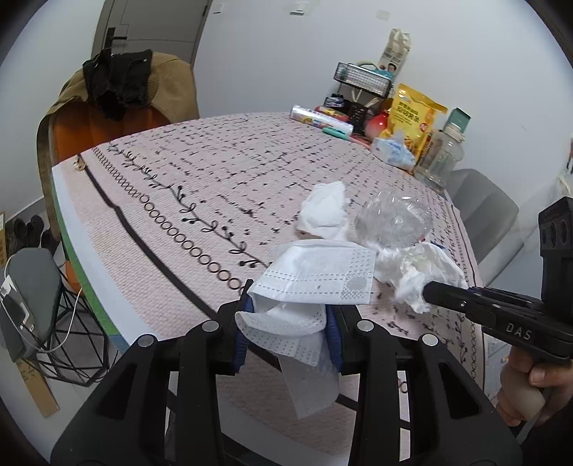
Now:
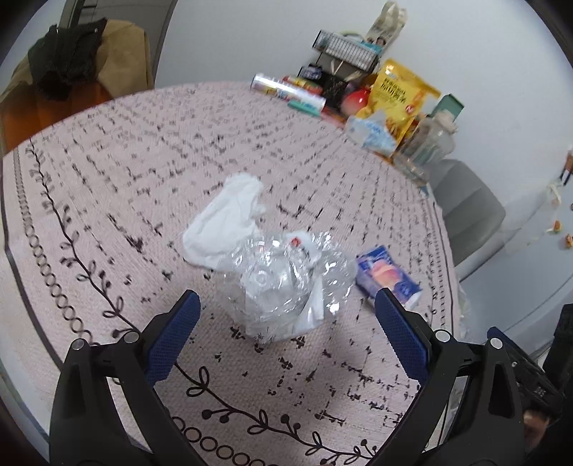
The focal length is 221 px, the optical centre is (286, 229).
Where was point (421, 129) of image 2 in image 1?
[434, 143]
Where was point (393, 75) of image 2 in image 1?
[406, 98]
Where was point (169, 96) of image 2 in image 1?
[229, 122]
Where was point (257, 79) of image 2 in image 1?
[295, 110]
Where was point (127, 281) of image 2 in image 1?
[246, 233]
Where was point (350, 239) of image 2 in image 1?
hidden
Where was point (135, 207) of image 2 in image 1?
[239, 191]
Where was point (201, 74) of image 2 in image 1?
[231, 106]
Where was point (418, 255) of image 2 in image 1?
[440, 238]
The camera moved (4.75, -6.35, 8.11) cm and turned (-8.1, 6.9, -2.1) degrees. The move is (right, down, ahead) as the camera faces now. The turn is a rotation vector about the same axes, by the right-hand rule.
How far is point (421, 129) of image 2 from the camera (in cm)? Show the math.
Match in image 1: (434, 143)
Lens distortion: too large to triangulate
Estimated depth ≈ 45.5 cm
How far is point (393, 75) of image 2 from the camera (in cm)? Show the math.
Match in image 1: (406, 98)
Lens distortion: too large to triangulate
Estimated depth ≈ 51.9 cm
